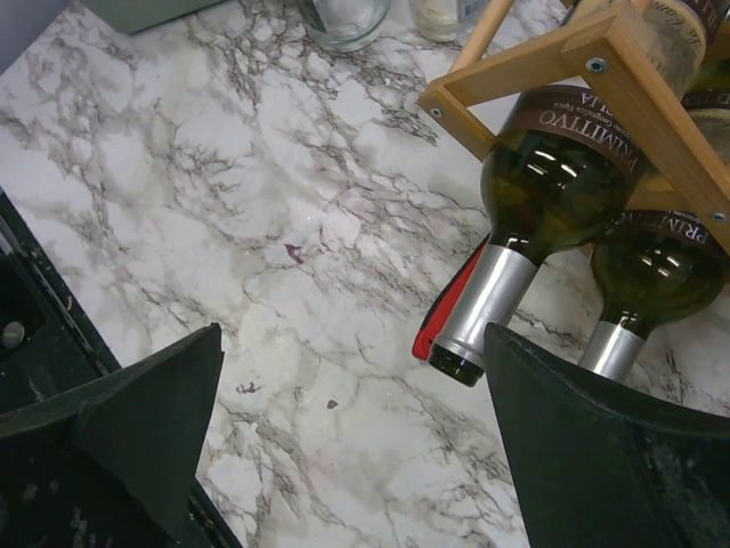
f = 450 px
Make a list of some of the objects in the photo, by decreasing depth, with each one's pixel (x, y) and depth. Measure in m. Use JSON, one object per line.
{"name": "clear glass jar", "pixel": [337, 25], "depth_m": 0.482}
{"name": "red and black object", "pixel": [437, 315], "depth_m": 0.367}
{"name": "green glass wine bottle", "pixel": [651, 270], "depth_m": 0.258}
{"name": "green glass wine bottle", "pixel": [560, 169], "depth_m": 0.205}
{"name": "wooden wine rack", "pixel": [601, 48], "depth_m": 0.155}

